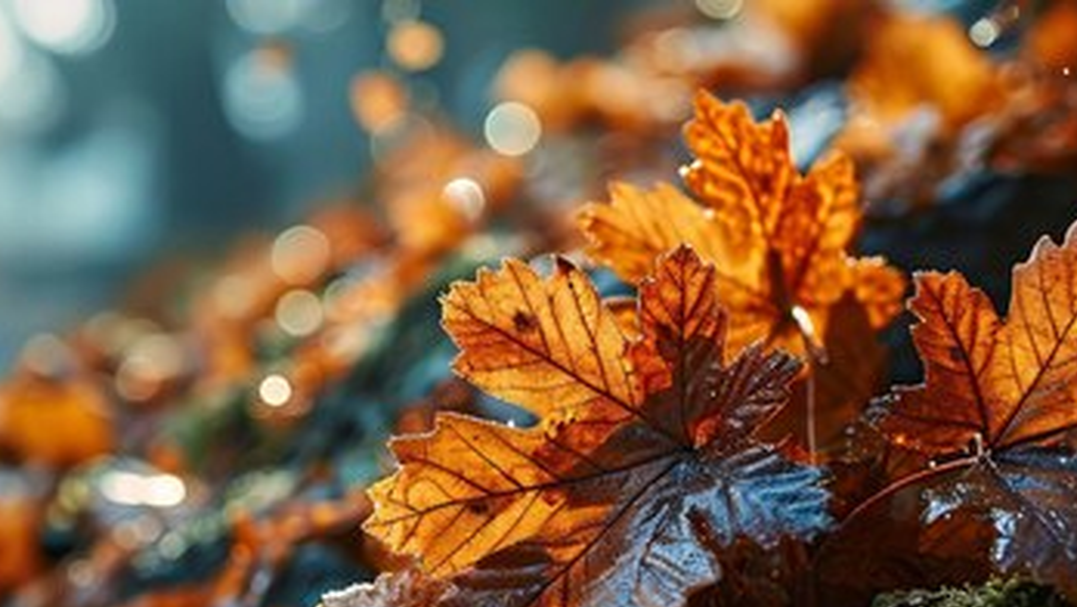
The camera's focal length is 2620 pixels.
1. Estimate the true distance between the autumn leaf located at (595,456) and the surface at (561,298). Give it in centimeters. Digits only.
3.1
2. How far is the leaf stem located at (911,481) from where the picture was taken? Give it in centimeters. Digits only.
49.3
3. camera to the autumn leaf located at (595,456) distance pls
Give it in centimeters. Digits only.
50.0
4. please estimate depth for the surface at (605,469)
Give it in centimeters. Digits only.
50.0
